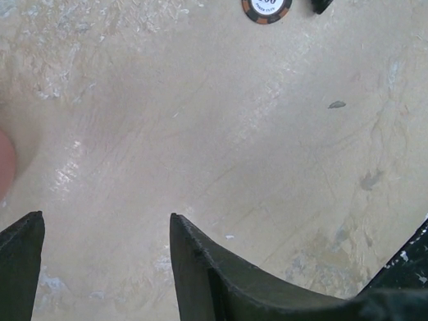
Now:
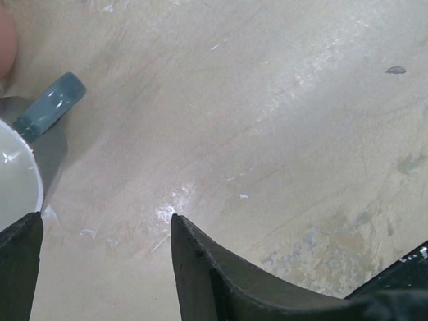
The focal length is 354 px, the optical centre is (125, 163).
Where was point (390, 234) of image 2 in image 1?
[370, 245]
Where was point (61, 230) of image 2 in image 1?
[71, 297]
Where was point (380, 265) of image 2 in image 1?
[368, 274]
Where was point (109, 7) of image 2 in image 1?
[77, 99]
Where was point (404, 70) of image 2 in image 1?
[344, 103]
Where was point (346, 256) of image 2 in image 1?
[335, 272]
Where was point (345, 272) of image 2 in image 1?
[338, 287]
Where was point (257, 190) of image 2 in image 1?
[241, 228]
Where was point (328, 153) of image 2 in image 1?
[296, 185]
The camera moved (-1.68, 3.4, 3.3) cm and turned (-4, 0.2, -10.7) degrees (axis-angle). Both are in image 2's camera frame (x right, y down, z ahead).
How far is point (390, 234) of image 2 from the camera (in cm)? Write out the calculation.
Same point in image 1: (370, 245)
Lens distortion: too large to triangulate
Depth by eye ≈ 30.2 cm
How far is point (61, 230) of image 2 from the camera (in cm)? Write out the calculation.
Same point in image 1: (71, 297)
Lens distortion: small
Corrected for the turn = (71, 297) rotated by (4, -0.2, 10.7) degrees = (50, 258)
Parallax in y = 258 − 230 = 28 px
Pixels from centre = 258 − 163 = 95 px
Depth = (focal length × move down − pixels from centre × move ahead) / parallax = (354 × 3.4 − 95 × 3.3) / 28 = (1203.6 − 313.5) / 28 = 890.1 / 28 = 31.8 cm
